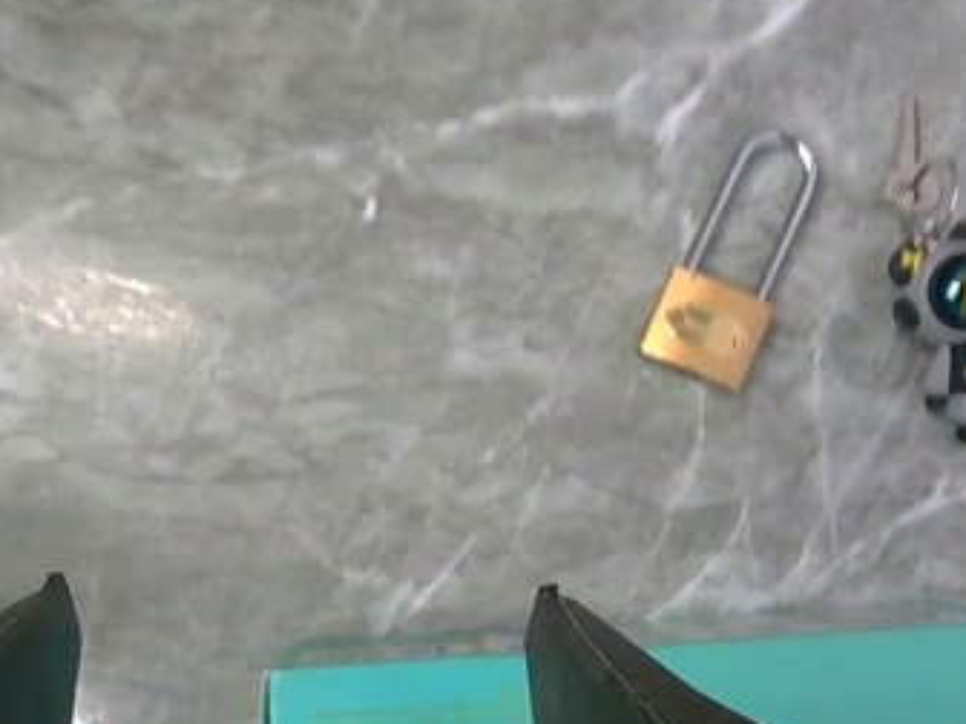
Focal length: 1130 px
- Quick one: is the brass padlock at (708, 326) leftward of the tool tip? Reply YES or NO.
- NO
- State the lateral offset of the small figure charm with respect to the gripper tips. Measure in centimeters.
- In the left-right direction, the small figure charm is displaced from the claw by 16.6 cm right.
- Robot, how far forward along the gripper's pointing direction is the brass padlock at (708, 326) from your fingertips, in centimeters?
- To be level with the brass padlock at (708, 326), the gripper must still advance 15.0 cm.
